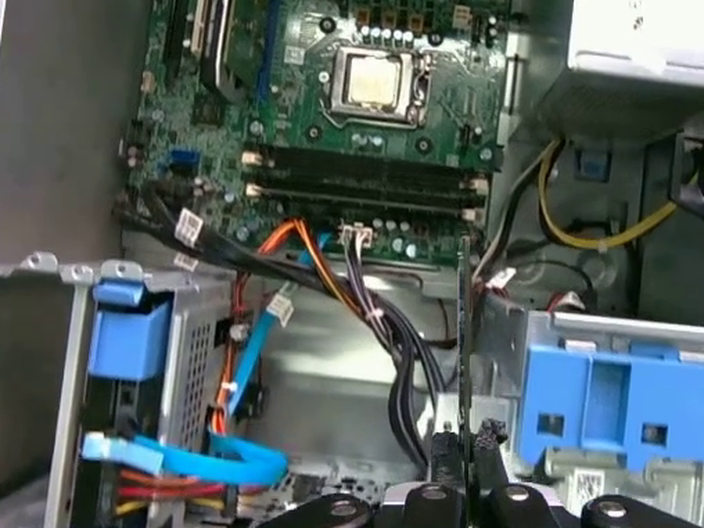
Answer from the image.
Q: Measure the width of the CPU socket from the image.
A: ~64 mm.
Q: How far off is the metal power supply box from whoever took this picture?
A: ~238 mm.
